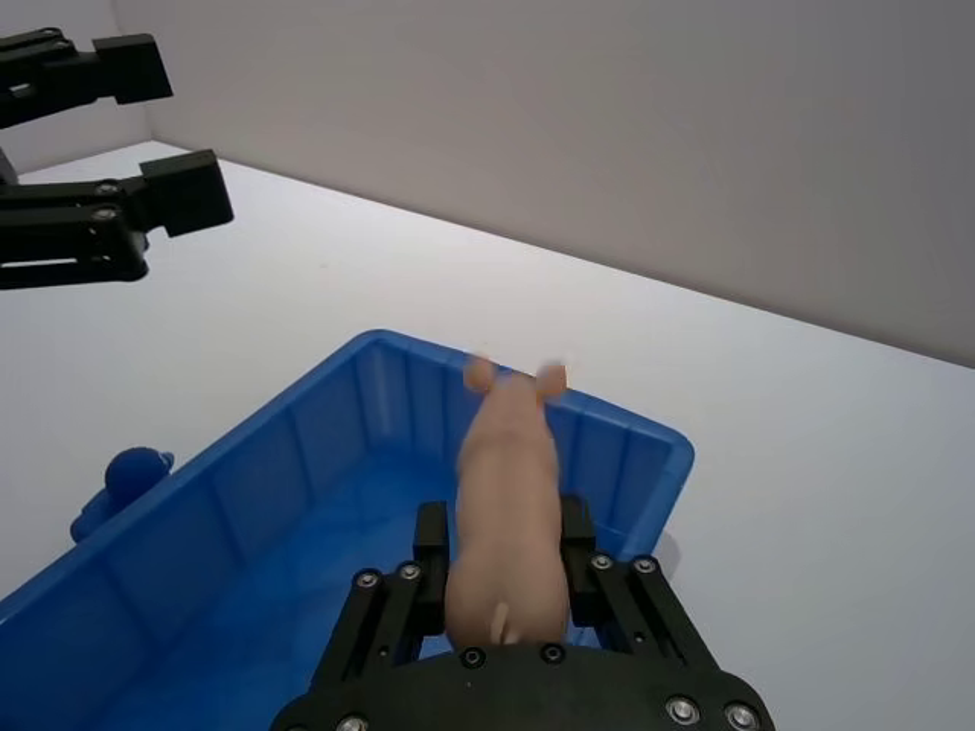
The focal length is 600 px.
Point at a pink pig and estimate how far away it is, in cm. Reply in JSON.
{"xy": [506, 585], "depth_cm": 13.6}
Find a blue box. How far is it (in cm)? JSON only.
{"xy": [188, 617], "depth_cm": 25.5}
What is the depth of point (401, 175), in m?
0.60
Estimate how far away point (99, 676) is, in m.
0.23
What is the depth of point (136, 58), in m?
0.19
